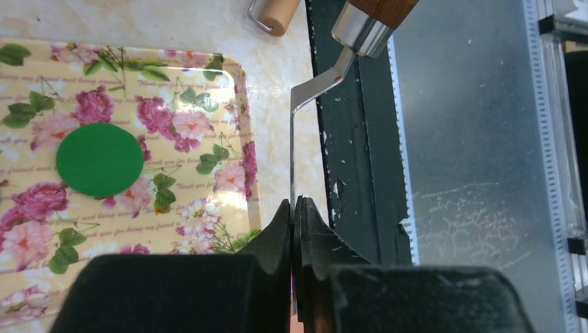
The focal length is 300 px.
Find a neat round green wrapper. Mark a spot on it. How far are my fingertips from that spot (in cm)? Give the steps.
Where the fingertips would meet: pixel (298, 205), depth ≈ 14.9 cm
Neat round green wrapper: pixel (98, 150), depth ≈ 25.5 cm
Ahead = object depth - fingertip depth = 25.5 - 14.9 = 10.6 cm
Right of the fingertips ≈ -17.2 cm
Down from the fingertips ≈ -3.3 cm
Distance = sqrt(ahead^2 + right^2 + down^2) = sqrt(10.6^2 + (-17.2)^2 + (-3.3)^2) = 20.5 cm
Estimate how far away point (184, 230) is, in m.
0.28
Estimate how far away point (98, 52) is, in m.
0.26
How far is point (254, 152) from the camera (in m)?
0.31
